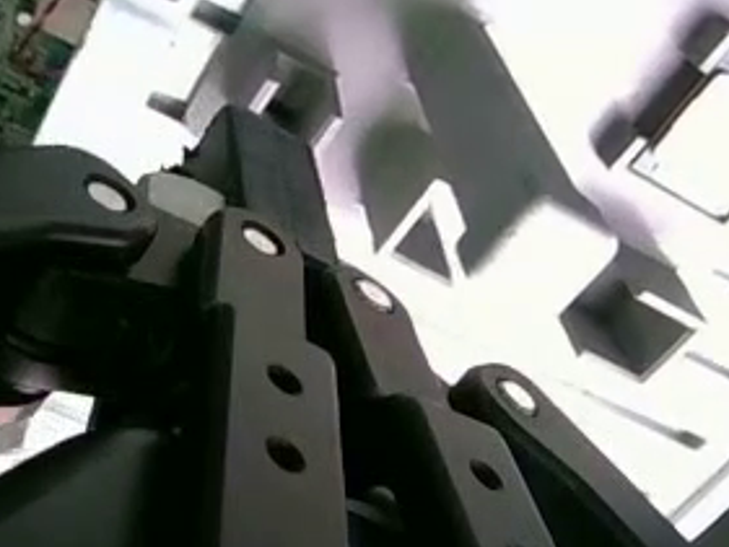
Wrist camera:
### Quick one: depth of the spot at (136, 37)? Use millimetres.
around 194 millimetres

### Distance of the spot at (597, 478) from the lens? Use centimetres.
around 11.5 centimetres

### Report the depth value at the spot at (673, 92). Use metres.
around 0.401 metres

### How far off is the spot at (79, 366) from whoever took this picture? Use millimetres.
around 107 millimetres

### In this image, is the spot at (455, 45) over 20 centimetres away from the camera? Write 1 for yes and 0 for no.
1

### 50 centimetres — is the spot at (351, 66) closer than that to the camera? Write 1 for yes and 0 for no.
1

